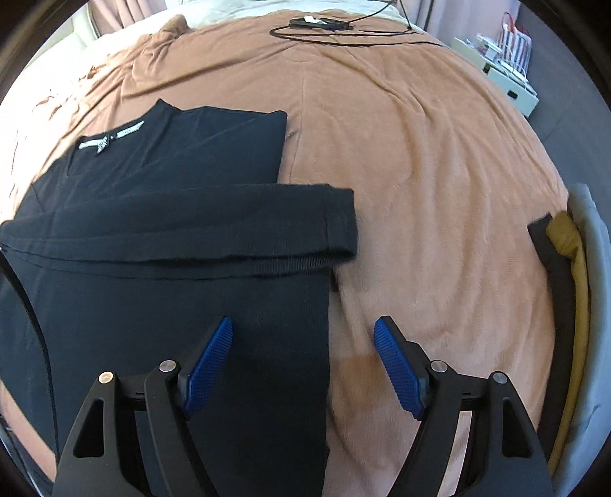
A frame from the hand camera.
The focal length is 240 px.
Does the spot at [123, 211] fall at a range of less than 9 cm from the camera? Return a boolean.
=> False
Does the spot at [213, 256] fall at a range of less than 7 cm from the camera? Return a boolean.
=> False
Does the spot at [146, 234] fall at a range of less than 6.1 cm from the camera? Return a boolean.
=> False
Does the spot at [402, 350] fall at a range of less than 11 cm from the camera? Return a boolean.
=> True
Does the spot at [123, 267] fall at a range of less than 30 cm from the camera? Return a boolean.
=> True
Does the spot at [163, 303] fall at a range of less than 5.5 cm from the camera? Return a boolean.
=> False
